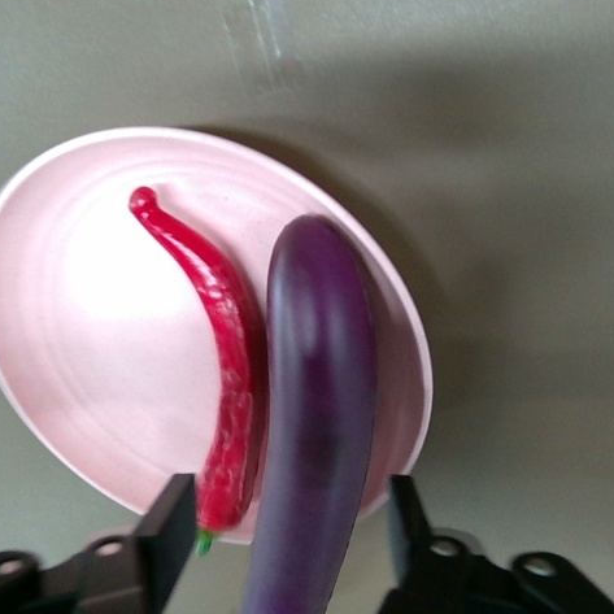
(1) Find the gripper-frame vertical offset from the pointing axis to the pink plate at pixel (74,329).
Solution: up 4.6 centimeters
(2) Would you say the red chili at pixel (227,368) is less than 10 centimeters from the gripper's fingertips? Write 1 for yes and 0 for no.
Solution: 1
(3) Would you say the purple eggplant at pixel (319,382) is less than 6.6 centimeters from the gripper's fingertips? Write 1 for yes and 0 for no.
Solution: 1
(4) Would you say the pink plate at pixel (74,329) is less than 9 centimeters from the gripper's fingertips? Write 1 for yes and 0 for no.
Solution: 0
